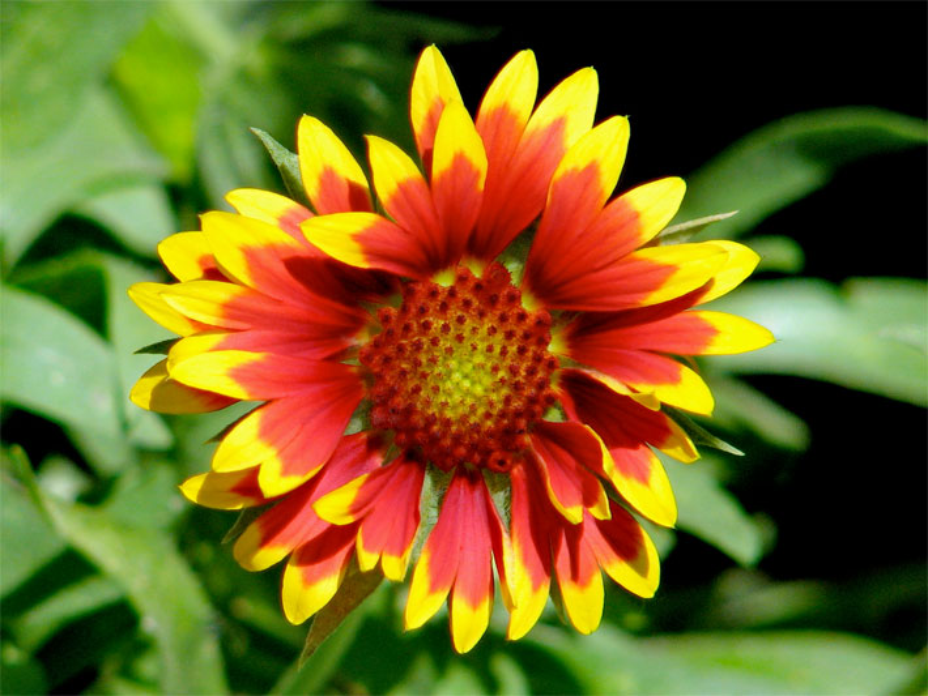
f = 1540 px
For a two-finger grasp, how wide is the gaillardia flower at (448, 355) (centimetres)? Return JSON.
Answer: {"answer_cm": 6.5}
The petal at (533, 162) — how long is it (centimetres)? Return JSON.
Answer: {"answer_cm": 2.4}
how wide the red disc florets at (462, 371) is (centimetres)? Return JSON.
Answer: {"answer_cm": 2.3}
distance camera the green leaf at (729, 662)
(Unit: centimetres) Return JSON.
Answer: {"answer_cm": 22.8}
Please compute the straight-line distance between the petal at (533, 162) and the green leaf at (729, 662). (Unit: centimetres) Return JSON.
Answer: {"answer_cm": 9.5}
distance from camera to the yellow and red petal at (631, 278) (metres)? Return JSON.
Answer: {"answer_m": 0.165}
